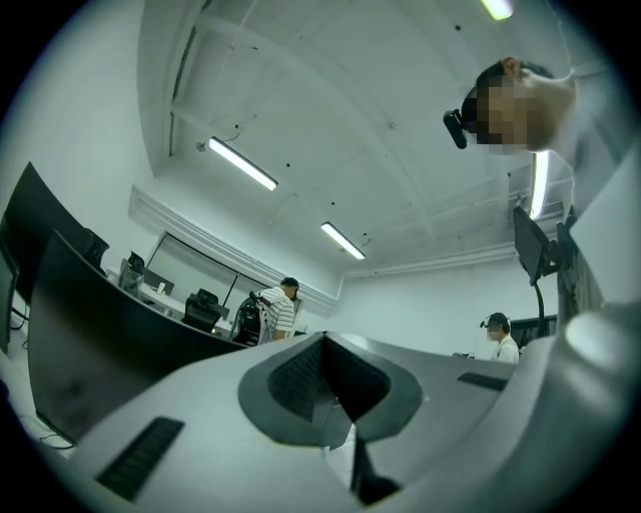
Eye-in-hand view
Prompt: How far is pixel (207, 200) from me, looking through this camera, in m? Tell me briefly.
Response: Looks like 2.63 meters.

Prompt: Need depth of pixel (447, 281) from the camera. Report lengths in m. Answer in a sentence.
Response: Its depth is about 2.45 meters.

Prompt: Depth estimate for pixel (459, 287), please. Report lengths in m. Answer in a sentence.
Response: It's about 2.23 meters away.

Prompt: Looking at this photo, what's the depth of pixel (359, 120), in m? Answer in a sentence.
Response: I'd estimate 1.44 meters.

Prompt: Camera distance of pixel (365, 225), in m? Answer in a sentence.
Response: It's 3.11 meters away.

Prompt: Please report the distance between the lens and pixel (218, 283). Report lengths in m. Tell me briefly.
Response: Roughly 2.83 meters from the viewpoint.

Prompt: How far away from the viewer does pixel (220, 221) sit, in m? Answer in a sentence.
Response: Its depth is about 2.77 meters.

